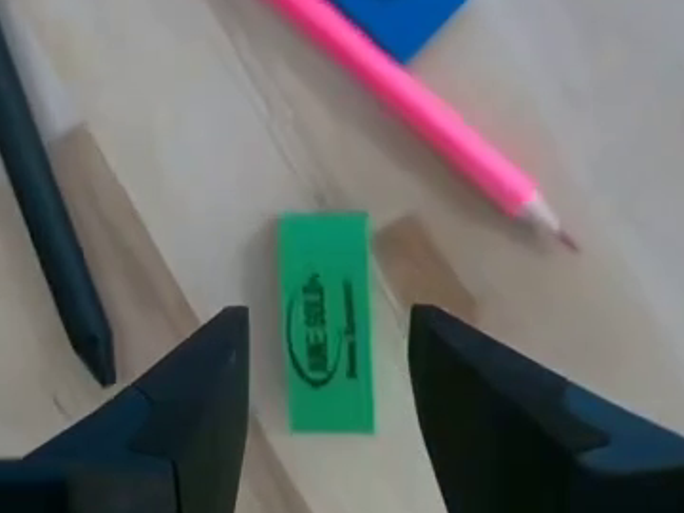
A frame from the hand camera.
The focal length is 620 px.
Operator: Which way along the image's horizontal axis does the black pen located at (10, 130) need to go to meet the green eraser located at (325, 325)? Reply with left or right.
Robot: right
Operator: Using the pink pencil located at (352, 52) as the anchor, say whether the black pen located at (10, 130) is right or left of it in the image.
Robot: left
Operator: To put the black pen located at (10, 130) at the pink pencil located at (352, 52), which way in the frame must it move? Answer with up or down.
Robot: up
